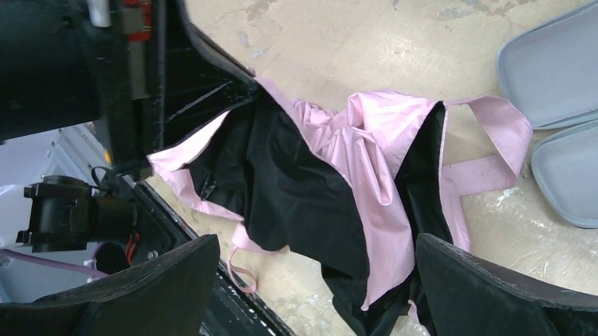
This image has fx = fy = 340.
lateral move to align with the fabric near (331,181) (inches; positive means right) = 0.4
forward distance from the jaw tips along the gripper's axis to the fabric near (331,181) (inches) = 2.6
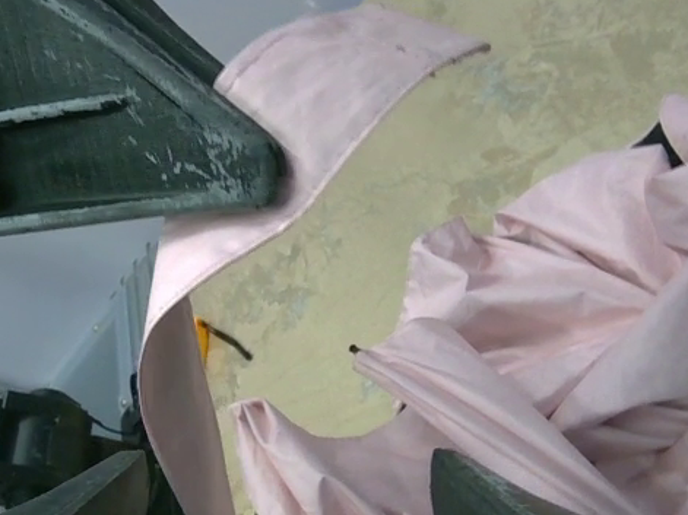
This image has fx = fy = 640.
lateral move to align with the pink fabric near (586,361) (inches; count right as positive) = 4.8
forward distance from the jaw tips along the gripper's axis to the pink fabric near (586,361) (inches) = 3.4
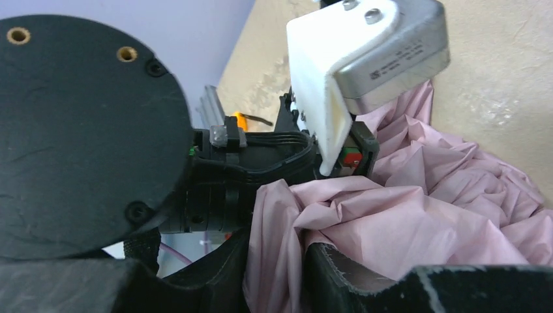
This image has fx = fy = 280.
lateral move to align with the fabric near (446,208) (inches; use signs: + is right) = 3.3
